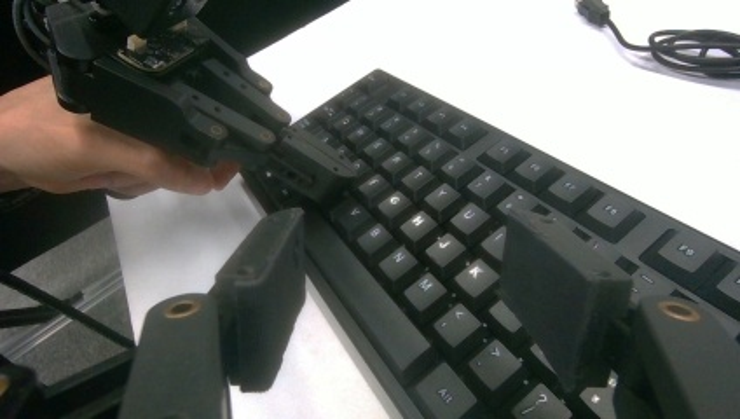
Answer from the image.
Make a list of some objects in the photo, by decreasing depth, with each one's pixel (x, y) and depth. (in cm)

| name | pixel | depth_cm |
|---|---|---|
| coiled black cable | [712, 53] | 22.5 |
| black computer keyboard | [409, 262] | 16.6 |

